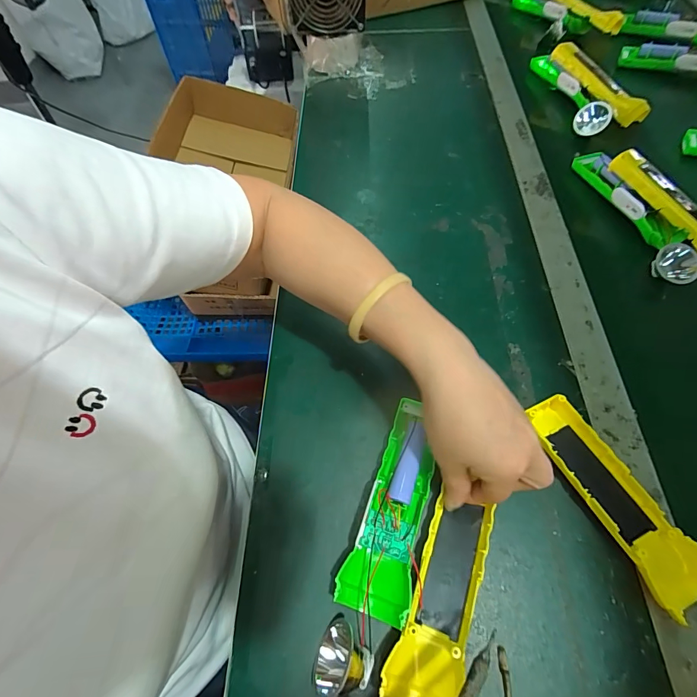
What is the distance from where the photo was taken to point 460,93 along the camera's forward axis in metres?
0.592

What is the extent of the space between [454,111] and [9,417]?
2.123 feet

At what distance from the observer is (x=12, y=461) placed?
0.165 meters

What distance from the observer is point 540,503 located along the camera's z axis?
0.997 feet

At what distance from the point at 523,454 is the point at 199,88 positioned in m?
0.824

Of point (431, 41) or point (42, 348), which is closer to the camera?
point (42, 348)

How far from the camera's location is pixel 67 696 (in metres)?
0.173

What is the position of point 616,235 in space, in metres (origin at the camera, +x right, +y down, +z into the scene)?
(0.335, -0.142, 0.467)

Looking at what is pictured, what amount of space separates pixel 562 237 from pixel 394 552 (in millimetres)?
401

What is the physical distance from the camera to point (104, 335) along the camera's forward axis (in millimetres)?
197

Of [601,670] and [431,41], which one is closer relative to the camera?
[601,670]

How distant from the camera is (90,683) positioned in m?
0.180

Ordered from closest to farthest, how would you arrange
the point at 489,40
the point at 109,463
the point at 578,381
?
the point at 109,463, the point at 578,381, the point at 489,40

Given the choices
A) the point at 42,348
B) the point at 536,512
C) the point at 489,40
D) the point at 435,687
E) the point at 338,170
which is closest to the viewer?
the point at 42,348

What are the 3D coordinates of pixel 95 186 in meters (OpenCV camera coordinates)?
(-0.133, -0.085, 0.196)

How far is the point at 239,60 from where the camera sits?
973 millimetres

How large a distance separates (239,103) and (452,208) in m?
0.514

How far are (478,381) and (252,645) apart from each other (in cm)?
24.6

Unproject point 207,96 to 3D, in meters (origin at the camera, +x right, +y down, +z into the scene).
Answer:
(-0.269, -0.482, 0.713)

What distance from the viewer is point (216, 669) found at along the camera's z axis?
13.41 inches

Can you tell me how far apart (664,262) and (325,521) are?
44.5 cm

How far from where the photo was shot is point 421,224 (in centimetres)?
45.5

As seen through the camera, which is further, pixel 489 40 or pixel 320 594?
pixel 489 40
